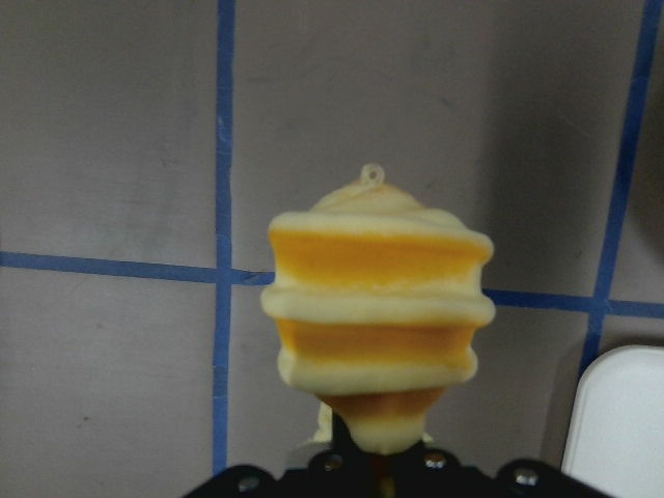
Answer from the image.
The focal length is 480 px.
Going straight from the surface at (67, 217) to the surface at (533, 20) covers 301 millimeters.
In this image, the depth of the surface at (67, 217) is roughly 303 millimeters.
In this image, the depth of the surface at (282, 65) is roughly 279 millimeters.
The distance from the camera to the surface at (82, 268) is 310 millimeters.
